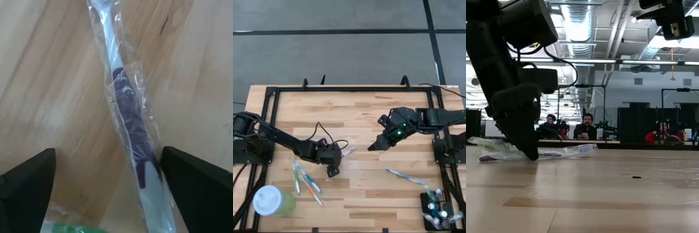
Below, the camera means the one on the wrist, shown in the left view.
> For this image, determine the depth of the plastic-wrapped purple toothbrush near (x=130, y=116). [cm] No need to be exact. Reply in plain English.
I'd estimate 10 cm.
